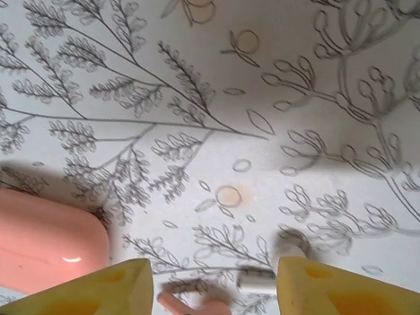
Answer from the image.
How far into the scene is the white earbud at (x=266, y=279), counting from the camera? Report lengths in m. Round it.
0.14m
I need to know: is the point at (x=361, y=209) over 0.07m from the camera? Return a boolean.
true
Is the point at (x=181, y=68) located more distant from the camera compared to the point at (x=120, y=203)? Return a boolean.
false
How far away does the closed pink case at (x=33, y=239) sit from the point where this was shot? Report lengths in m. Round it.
0.13m
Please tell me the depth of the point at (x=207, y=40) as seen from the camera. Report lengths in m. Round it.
0.11m
